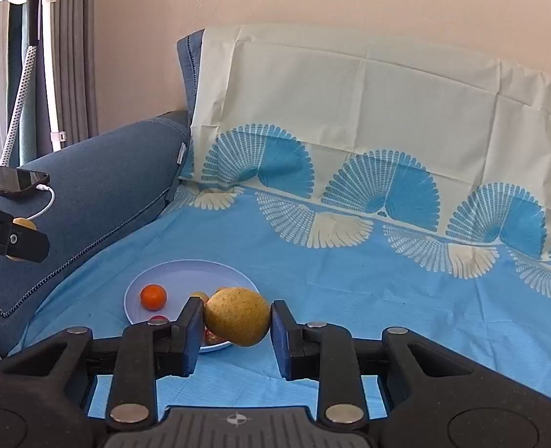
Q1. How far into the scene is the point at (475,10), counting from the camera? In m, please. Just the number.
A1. 0.702

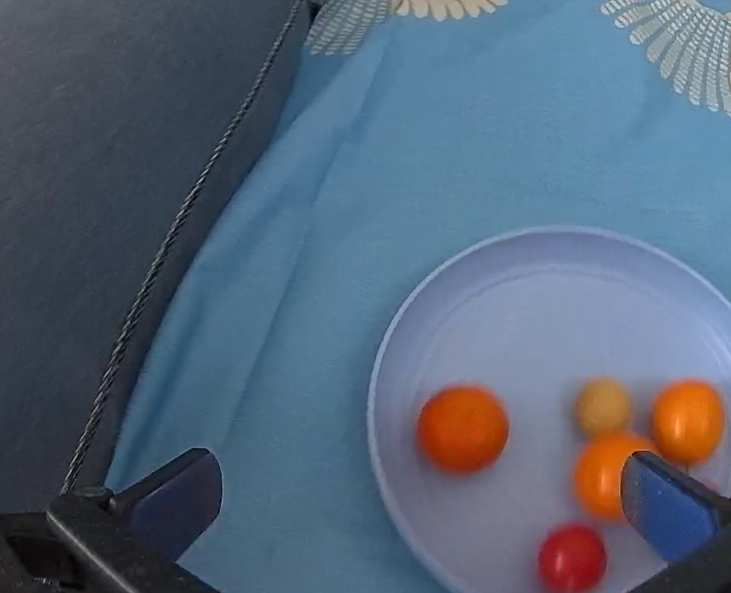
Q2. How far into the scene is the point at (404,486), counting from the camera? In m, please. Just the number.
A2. 0.242

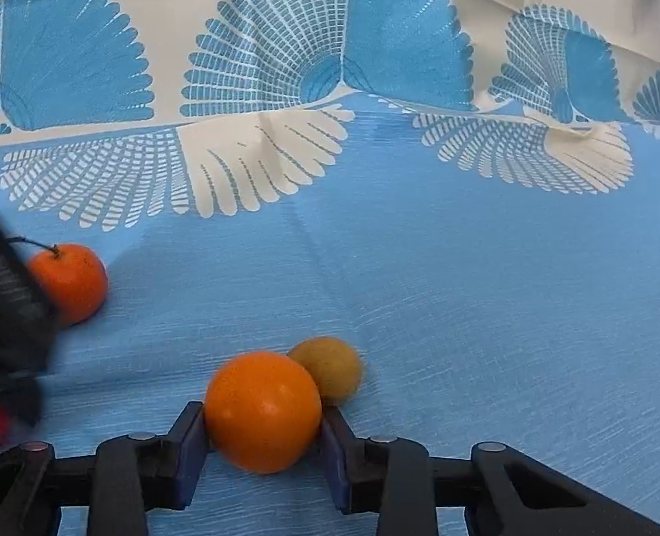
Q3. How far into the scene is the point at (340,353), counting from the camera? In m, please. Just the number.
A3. 0.163

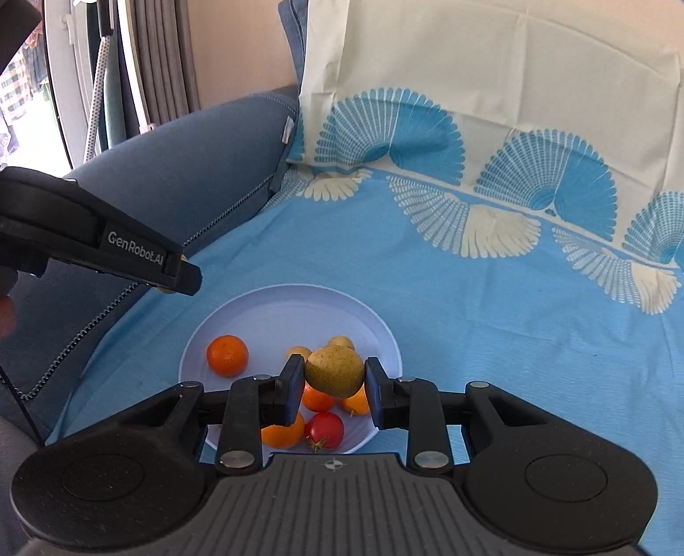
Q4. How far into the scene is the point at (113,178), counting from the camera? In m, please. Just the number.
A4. 0.300

